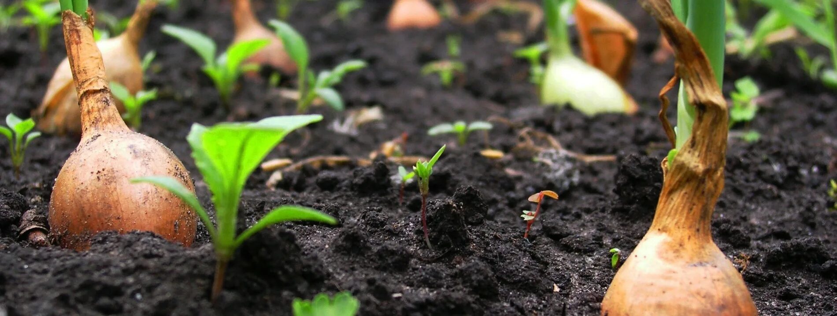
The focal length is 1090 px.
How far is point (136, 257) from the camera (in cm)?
38.1
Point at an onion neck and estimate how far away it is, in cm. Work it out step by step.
Position in the image: (90, 78)
Edge pixels: (69, 11), (105, 128)
Apparent size = sqrt((105 - 69)**2 + (128 - 11)**2) = 122 px
Real size ~ 4.9 cm
Depth = focal length * real size / apparent size = 1090 * 4.9 / 122 = 43.8 cm
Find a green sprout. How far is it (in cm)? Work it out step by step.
Position in the image: (230, 179)
Edge pixels: (213, 299), (252, 123)
Apparent size = sqrt((252 - 213)**2 + (299 - 123)**2) = 180 px
Real size ~ 5.9 cm
Depth = focal length * real size / apparent size = 1090 * 5.9 / 180 = 35.7 cm
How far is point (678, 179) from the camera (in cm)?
39.5
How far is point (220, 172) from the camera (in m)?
0.36
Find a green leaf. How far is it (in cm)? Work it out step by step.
Position in the image: (284, 218)
Edge pixels: (235, 238), (331, 215)
Apparent size = sqrt((331 - 235)**2 + (238 - 215)**2) = 99 px
Real size ~ 3.2 cm
Depth = focal length * real size / apparent size = 1090 * 3.2 / 99 = 35.2 cm
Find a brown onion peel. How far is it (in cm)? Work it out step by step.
Position in the image: (110, 163)
Edge pixels: (67, 11), (131, 230)
Apparent size = sqrt((131 - 67)**2 + (230 - 11)**2) = 228 px
Real size ~ 8.7 cm
Depth = focal length * real size / apparent size = 1090 * 8.7 / 228 = 41.6 cm
